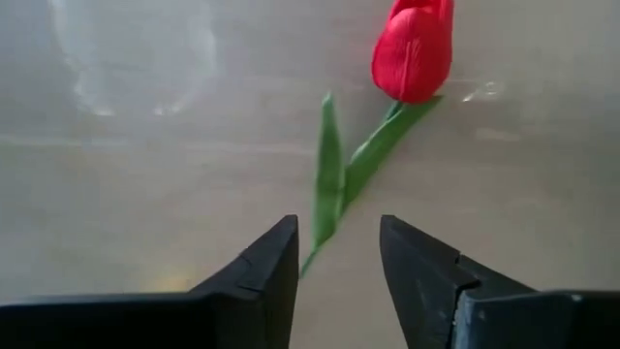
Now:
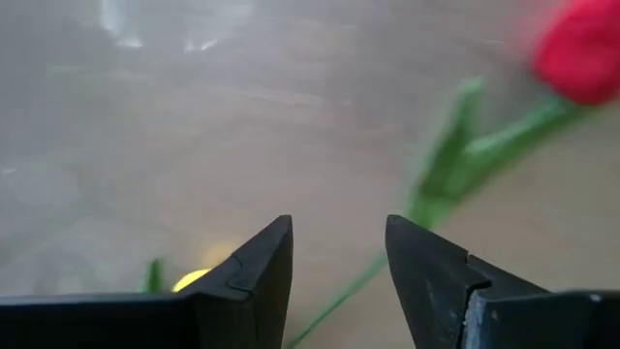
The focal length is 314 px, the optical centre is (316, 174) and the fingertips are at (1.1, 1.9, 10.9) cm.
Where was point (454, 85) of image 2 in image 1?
[320, 101]
